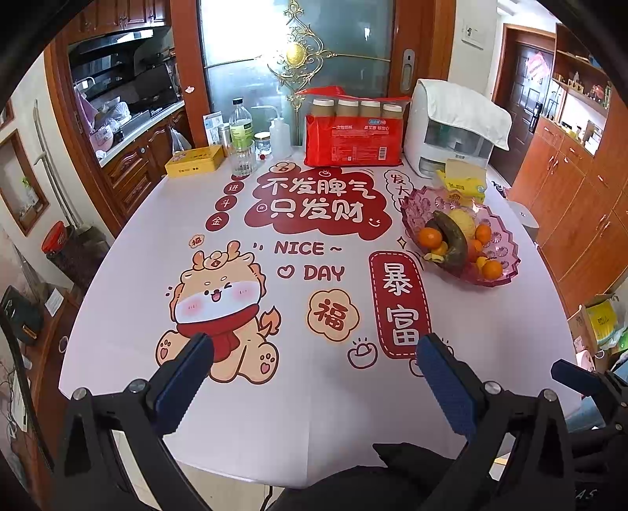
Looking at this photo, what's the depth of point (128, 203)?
approximately 46.8 inches
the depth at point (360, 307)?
approximately 14.9 inches
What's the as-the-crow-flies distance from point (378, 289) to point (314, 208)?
approximately 9.4 inches
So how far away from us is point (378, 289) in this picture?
approximately 15.7 inches
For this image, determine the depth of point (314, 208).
approximately 20.9 inches
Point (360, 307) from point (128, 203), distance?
approximately 62.2 inches
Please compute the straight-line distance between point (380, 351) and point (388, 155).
approximately 21.9 inches
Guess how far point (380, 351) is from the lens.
approximately 13.0 inches
